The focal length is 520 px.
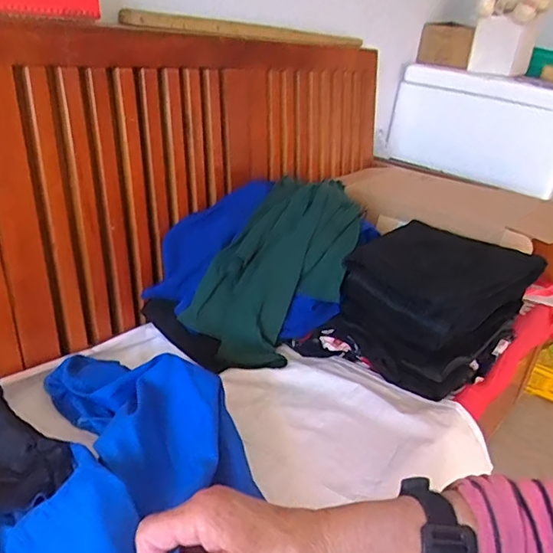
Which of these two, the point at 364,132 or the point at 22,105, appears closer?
the point at 22,105

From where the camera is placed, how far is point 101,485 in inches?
18.79

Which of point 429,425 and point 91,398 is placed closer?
point 91,398

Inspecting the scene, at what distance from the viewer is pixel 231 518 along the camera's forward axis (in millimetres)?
321

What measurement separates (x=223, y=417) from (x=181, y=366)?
0.319 ft

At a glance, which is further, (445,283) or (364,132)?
(364,132)

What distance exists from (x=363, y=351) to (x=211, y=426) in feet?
1.12

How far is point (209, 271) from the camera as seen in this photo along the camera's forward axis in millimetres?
838

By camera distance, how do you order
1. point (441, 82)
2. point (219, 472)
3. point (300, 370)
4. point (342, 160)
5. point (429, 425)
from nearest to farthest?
point (219, 472)
point (429, 425)
point (300, 370)
point (342, 160)
point (441, 82)

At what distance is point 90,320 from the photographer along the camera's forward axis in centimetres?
79.4

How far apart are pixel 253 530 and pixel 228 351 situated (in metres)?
0.49

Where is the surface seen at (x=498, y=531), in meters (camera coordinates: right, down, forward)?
(0.142, 0.163, 0.332)

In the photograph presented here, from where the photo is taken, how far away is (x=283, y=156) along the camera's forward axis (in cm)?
106.8

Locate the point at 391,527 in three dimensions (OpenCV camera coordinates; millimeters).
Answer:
(73, 159, 329)

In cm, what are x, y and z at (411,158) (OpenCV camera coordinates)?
(57.3, -49.8, 219.8)

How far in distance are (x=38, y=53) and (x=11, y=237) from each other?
0.24 metres

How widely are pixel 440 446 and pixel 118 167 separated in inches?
23.97

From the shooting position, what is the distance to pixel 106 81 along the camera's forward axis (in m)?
0.74

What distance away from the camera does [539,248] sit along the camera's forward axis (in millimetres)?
971

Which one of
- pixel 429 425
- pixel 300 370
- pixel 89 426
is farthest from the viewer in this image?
pixel 300 370

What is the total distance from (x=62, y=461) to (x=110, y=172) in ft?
1.35

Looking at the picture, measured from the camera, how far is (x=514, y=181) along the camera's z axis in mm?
2169

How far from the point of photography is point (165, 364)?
660mm
